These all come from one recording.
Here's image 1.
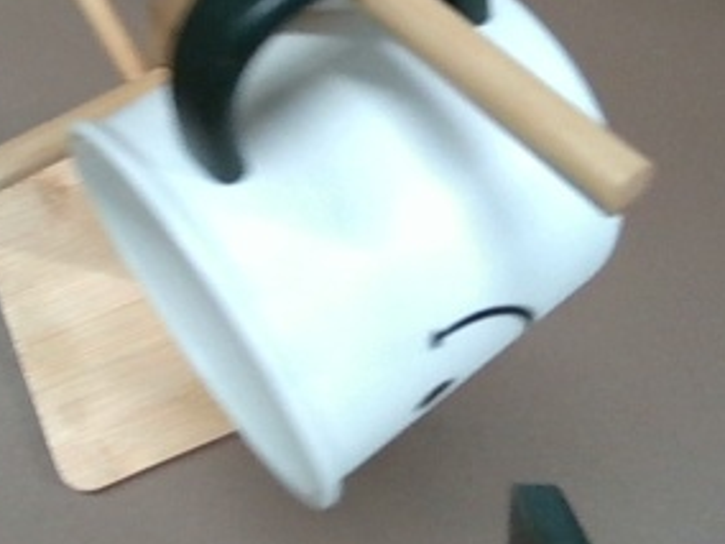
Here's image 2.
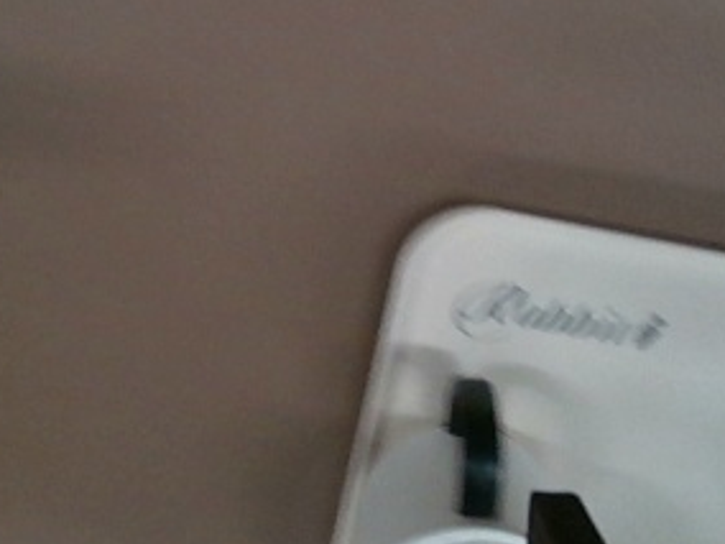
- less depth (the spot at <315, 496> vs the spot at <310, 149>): The spot at <310, 149>.
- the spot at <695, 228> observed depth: 42 centimeters.
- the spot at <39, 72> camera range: 39 centimeters.
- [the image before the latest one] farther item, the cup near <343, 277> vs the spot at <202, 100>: The cup near <343, 277>.
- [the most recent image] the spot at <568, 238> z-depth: 42 centimeters.
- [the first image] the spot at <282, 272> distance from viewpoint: 18 centimeters.
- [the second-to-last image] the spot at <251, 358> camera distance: 19 centimeters.
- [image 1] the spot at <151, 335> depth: 44 centimeters.
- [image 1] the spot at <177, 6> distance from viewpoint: 21 centimeters.
